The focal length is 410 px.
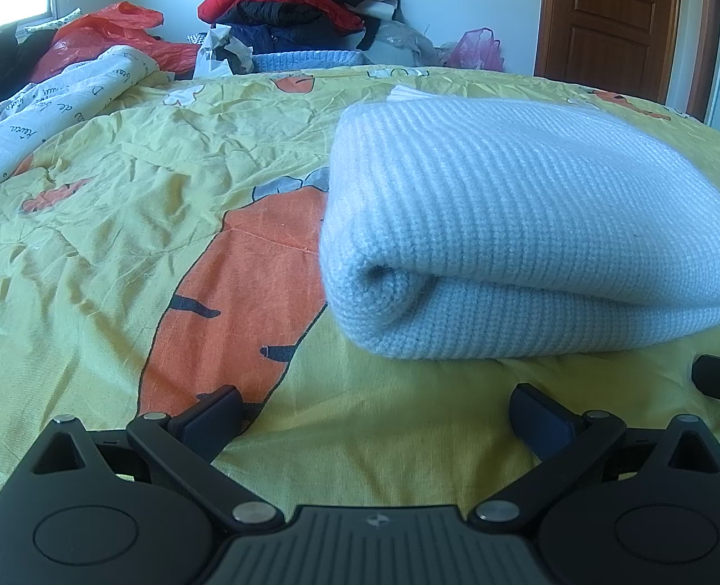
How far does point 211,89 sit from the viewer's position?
49.9cm

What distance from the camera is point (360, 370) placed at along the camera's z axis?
0.161m

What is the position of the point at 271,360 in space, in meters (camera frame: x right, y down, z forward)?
(-0.036, 0.028, 0.167)

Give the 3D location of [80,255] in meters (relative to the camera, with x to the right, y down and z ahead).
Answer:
(-0.178, -0.023, 0.221)

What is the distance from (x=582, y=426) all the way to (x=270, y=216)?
0.209 m

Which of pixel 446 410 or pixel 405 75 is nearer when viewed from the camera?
pixel 446 410

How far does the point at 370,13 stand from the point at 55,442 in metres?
2.022

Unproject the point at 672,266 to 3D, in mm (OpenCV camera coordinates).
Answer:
(124, -10, 131)

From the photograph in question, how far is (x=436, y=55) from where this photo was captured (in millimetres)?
1795

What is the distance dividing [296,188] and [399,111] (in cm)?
9.8

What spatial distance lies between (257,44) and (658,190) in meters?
1.605

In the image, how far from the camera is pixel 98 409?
5.50 inches

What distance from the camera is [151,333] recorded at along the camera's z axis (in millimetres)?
175

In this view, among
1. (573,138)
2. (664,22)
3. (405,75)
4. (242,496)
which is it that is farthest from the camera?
(664,22)

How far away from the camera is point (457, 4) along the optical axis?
185.6 cm

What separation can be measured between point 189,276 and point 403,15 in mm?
2316

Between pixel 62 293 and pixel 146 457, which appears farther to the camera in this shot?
pixel 62 293

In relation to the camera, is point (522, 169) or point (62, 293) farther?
point (62, 293)

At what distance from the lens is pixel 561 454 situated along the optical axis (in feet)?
0.245

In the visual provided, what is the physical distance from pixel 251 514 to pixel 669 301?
0.551ft

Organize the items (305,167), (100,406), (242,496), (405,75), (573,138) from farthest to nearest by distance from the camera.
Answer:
(405,75) > (305,167) > (573,138) > (100,406) > (242,496)

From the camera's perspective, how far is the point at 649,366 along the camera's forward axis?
5.87 inches

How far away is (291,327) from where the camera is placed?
0.588 ft
